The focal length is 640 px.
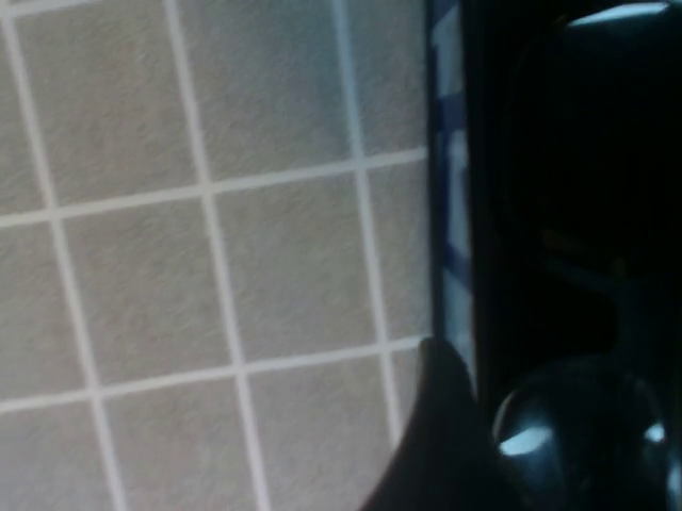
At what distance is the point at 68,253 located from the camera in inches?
6.54

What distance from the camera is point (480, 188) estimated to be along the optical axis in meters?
0.15

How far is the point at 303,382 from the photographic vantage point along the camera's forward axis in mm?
173

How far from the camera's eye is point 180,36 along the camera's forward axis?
156 mm

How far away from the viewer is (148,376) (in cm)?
17.3

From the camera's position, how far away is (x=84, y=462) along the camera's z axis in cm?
17.8

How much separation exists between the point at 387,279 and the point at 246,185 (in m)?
0.04

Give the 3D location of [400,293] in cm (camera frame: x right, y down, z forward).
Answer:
(1.8, 0.8, 16.8)

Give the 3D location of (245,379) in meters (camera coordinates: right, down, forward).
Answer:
(-0.023, 0.032, 0.173)

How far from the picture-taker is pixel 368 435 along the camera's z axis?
17.6 cm

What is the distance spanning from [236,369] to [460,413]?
103 millimetres

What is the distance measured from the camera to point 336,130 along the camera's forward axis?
16.0cm

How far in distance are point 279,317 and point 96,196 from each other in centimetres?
5.6

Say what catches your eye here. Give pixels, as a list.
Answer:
- glasses (575, 427)

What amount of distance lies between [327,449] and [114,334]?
6.5 cm
